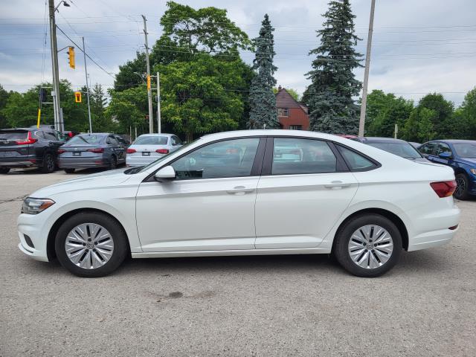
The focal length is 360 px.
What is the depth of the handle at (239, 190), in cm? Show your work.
Endpoints: (226, 190), (255, 189)
True size ~ 26.6 cm
Size in the image = sqrt((255 - 226)**2 + (190 - 189)**2) = 29 px
Depth = focal length * true size / size in the image = 360 * 26.6 / 29 = 330.2 cm
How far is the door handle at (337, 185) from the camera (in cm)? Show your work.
Endpoints: (324, 185), (351, 183)
True size ~ 25.5 cm
Size in the image = sqrt((351 - 324)**2 + (185 - 183)**2) = 27 px
Depth = focal length * true size / size in the image = 360 * 25.5 / 27 = 340.0 cm
